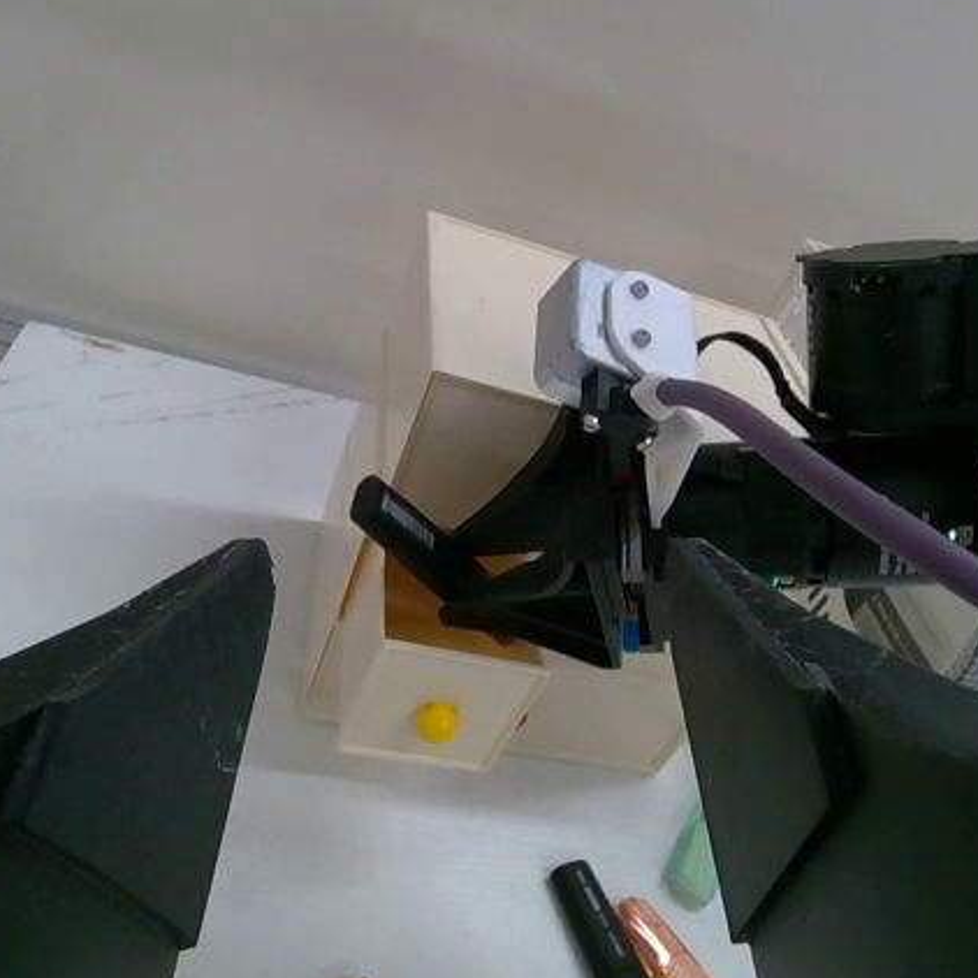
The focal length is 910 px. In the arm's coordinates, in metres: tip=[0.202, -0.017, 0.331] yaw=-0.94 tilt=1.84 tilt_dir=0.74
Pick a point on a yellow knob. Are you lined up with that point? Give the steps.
Yellow knob: pixel (436, 721)
Where the gripper would land if it went straight down: below the picture
Error right in the picture ≈ 0.055 m
Error up in the picture ≈ 0.142 m
Picture right, in the arm's axes = (cos(yaw), sin(yaw)) = (cos(-0.94), sin(-0.94)) = (0.590, -0.808)
Picture up, in the arm's axes = (-sin(yaw), cos(yaw)) = (0.808, 0.590)
Move = error right * picture right + error up * picture up = 0.055 * (0.590, -0.808) + 0.142 * (0.808, 0.590) = (0.147, 0.039) m
Target = tip + move = (0.202, -0.017) + (0.147, 0.039) = (0.349, 0.022) m
Length of the move = sqrt(0.147^2 + 0.039^2) = 0.152 m
Lined up (within 0.02 m)? 0.152 >= 0.02, so no
